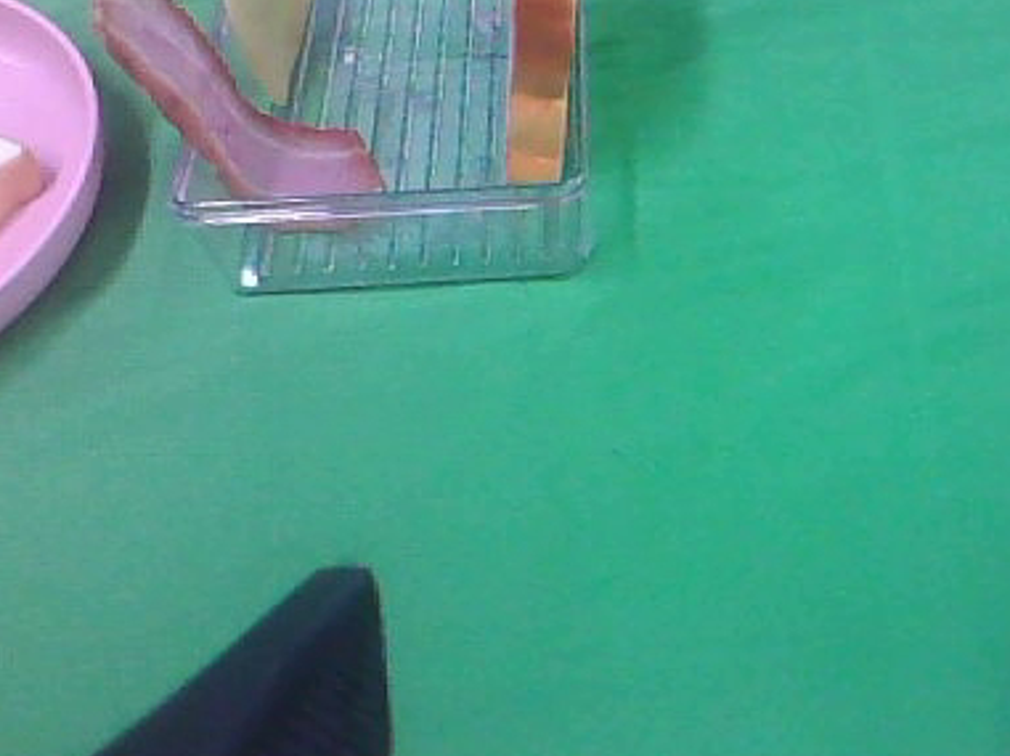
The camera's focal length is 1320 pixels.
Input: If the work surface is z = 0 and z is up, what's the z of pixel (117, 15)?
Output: It's 89 mm up.
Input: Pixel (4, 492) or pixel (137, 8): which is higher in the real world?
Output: Pixel (137, 8) is higher.
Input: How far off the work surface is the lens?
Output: The camera is at 351 mm.
